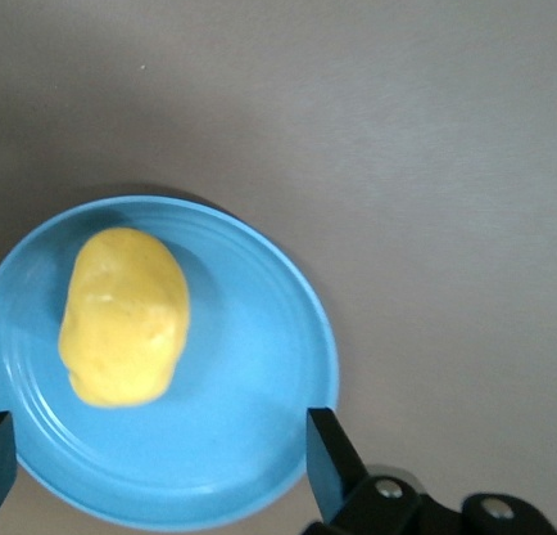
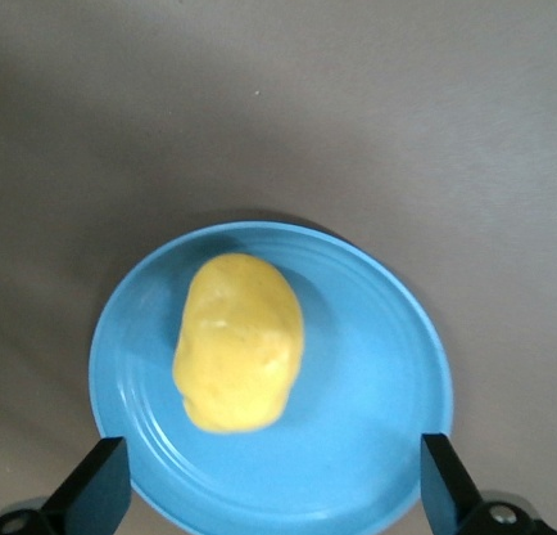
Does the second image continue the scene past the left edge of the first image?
yes
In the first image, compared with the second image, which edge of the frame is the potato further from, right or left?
right
